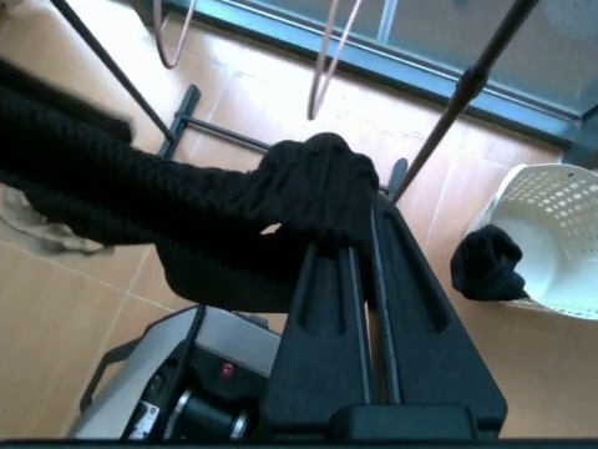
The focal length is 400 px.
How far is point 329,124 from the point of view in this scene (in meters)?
1.358

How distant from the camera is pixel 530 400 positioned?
3.845ft

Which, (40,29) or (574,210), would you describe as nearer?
(574,210)

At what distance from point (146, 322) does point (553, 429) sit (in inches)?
50.31

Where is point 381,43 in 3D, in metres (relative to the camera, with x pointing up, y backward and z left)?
(0.604, -1.326, -0.277)

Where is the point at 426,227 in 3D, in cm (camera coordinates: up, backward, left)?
(-1.0, -128.2, -41.4)

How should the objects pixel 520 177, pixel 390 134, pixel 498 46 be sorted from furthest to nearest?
pixel 390 134
pixel 520 177
pixel 498 46

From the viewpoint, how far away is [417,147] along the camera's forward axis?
132.9cm

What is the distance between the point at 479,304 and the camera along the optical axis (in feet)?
4.042

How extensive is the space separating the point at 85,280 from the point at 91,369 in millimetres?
271

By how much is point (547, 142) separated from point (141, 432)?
4.875ft

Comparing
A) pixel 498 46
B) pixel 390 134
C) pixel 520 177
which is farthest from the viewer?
pixel 390 134

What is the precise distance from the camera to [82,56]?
4.784ft

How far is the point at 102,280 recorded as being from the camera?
4.257 ft

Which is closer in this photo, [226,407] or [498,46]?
[498,46]

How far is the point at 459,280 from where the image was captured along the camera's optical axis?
3.397ft

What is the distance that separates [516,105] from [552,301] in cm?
64.4

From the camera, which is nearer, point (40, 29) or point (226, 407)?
point (226, 407)

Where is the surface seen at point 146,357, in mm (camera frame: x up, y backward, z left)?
(-326, -1013, 372)

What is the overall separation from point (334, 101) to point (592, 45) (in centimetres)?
74.3

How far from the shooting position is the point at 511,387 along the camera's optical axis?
1.188 meters

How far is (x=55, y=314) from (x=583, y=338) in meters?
1.640

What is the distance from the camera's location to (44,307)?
1282 mm
